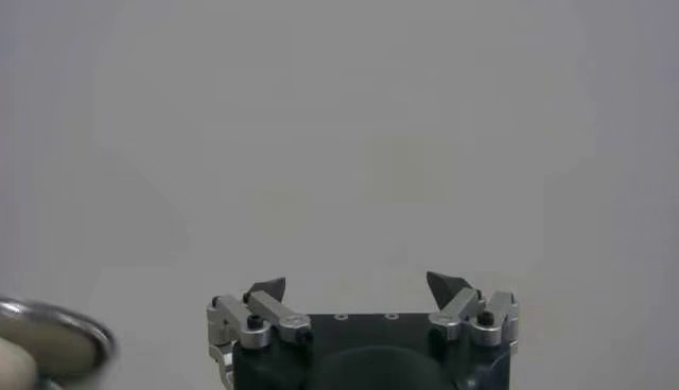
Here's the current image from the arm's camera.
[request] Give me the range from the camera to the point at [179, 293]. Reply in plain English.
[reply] The point at [179, 293] appears at a camera distance of 42.5 cm.
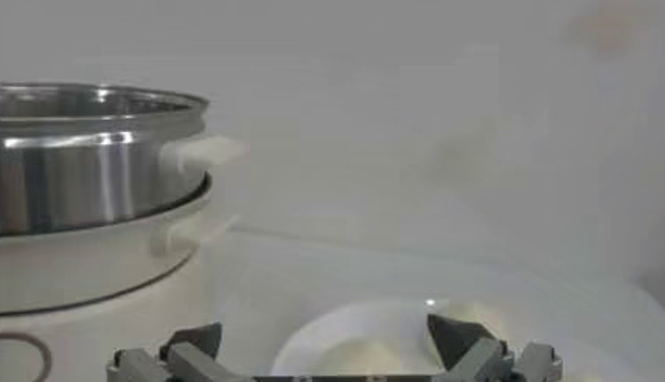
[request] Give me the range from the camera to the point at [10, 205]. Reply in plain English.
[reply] The point at [10, 205] appears at a camera distance of 30.7 cm.
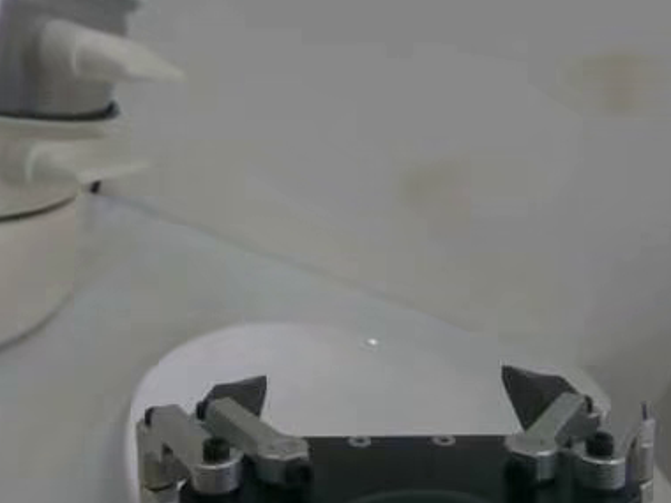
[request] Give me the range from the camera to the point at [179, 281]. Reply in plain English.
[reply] The point at [179, 281] appears at a camera distance of 54.4 cm.
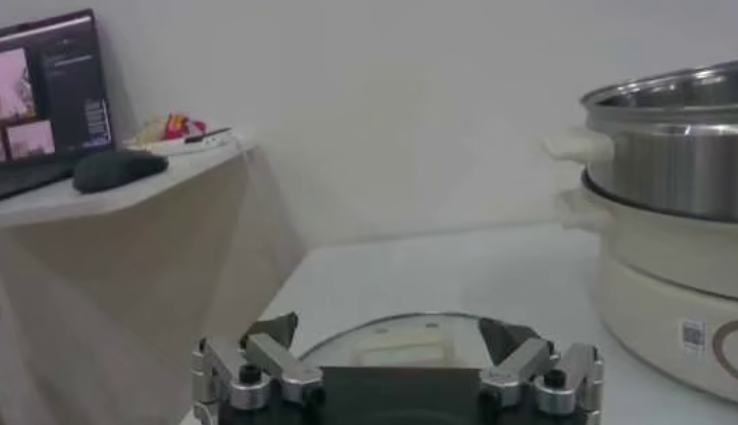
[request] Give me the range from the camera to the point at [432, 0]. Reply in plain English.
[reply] The point at [432, 0] appears at a camera distance of 67.6 cm.
